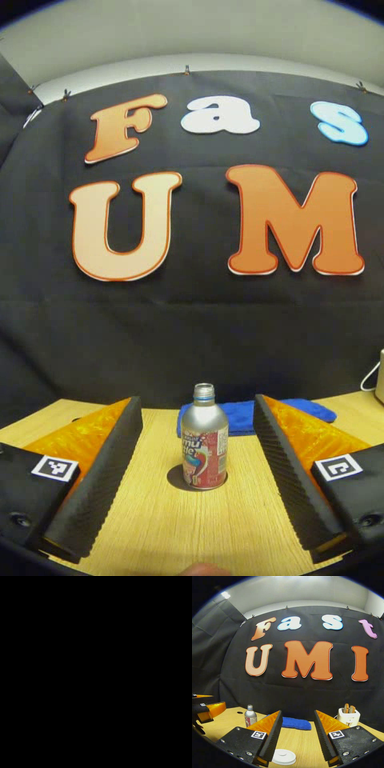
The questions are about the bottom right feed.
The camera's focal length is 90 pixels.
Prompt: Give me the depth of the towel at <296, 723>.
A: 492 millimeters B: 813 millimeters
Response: A

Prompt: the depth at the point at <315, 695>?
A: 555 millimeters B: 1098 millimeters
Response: A

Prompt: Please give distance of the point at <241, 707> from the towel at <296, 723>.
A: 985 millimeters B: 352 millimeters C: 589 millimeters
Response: C

